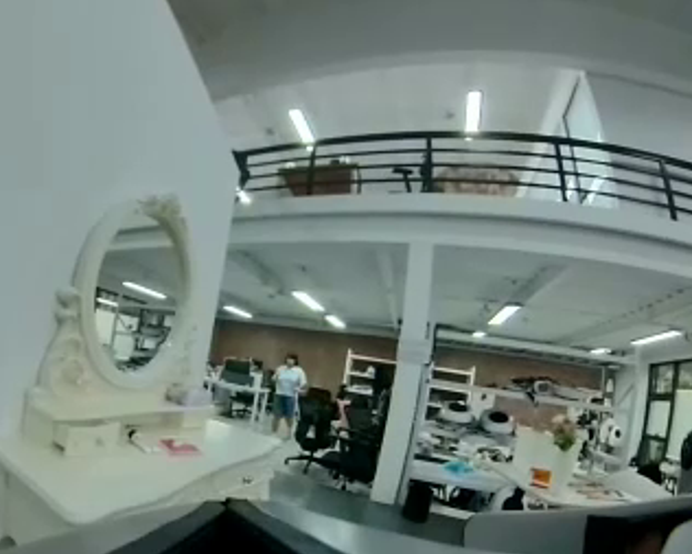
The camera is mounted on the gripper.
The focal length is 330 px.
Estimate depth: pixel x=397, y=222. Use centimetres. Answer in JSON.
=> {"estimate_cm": 335}
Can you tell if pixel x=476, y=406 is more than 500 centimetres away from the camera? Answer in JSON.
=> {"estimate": false}
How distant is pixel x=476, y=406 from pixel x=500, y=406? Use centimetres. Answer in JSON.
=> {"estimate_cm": 25}
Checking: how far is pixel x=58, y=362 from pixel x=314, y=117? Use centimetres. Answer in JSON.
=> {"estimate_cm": 565}
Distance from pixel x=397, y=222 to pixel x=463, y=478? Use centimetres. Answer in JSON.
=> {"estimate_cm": 250}
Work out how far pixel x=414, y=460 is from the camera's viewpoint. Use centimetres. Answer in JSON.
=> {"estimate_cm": 307}
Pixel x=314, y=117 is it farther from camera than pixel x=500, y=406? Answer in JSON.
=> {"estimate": true}
